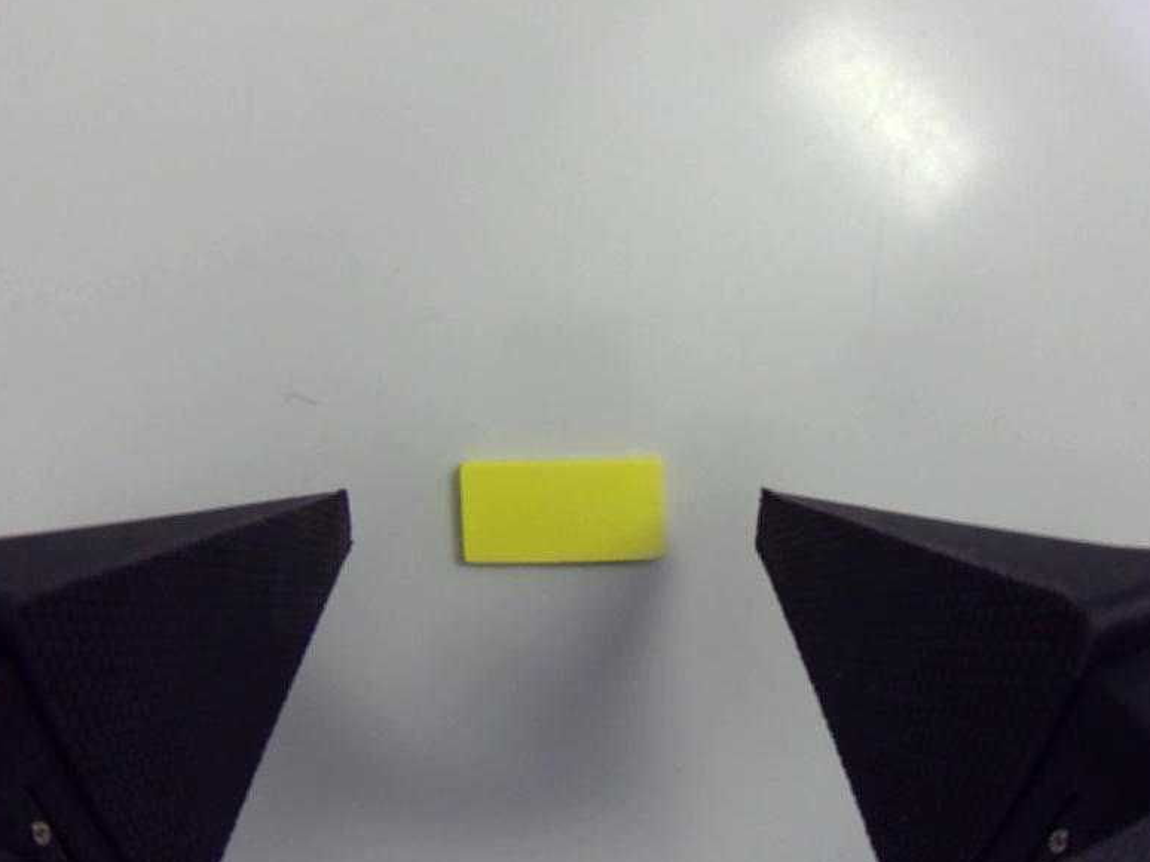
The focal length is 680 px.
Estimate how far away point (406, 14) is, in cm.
14.4
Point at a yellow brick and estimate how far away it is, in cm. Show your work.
Location: (562, 510)
Endpoints: (457, 513), (665, 509)
Apparent span = √((665 - 457)² + (513 - 509)²) = 208 px
True span ≈ 4.3 cm
Depth = focal length · true span / apparent span = 680 · 4.3 / 208 = 14.1 cm
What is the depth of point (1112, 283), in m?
0.134
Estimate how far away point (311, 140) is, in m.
0.145
